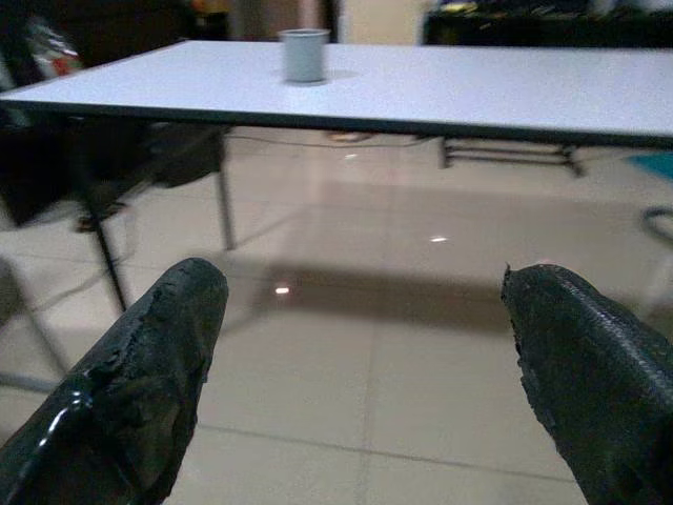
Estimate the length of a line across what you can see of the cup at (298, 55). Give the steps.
Actual size ≈ 6.5 cm
Opposite edges: (284, 55), (323, 55)
Size in pixels = 323 - 284 = 39 px
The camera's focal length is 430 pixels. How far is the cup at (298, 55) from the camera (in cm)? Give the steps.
Depth = focal length · actual size / size in pixels = 430 · 6.5 / 39 = 71.7 cm
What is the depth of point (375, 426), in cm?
88.8
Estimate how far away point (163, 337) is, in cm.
7.0
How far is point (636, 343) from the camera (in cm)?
6.5
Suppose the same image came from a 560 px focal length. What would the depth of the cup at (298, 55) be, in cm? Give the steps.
Depth = focal length · actual size / size in pixels = 560 · 6.5 / 39 = 93.3 cm
